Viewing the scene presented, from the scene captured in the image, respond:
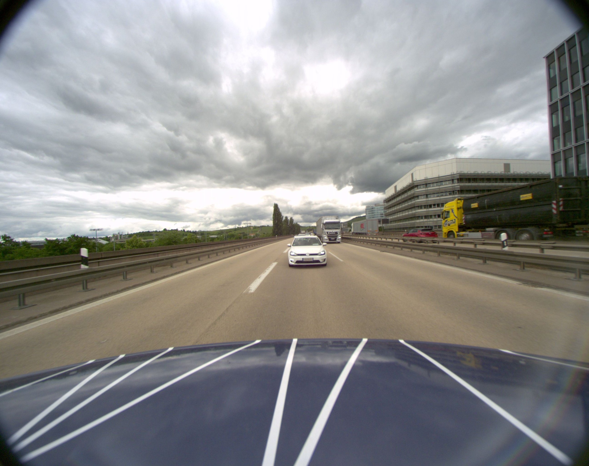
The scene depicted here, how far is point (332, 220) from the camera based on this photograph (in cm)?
3003

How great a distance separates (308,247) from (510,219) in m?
14.0

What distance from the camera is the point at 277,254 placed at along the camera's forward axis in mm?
16773

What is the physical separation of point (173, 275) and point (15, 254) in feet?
216

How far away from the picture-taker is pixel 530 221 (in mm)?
12609

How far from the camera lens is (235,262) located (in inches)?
496

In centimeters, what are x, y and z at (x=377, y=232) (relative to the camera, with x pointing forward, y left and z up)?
(4372, -1727, 64)

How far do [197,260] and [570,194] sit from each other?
2115cm

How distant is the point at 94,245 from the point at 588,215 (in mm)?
77941

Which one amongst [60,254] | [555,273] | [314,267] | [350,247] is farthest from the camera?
[60,254]

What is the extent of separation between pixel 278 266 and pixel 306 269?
1661 millimetres

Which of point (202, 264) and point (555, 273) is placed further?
point (202, 264)

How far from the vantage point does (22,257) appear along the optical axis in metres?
44.4

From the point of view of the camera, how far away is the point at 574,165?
108 ft

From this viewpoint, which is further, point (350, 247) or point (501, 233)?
point (350, 247)

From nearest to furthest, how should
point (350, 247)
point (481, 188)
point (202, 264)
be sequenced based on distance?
1. point (202, 264)
2. point (350, 247)
3. point (481, 188)

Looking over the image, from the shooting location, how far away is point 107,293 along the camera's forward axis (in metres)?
6.20

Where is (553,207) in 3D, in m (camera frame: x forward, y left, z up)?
(11.32, -14.12, 1.53)

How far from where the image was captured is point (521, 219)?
13.1 m

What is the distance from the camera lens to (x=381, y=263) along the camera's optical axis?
1067 cm

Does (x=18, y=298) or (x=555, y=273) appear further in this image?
(x=555, y=273)

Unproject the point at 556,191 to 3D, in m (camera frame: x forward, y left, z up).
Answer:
(11.11, -14.03, 2.37)

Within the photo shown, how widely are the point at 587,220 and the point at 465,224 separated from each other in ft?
24.8
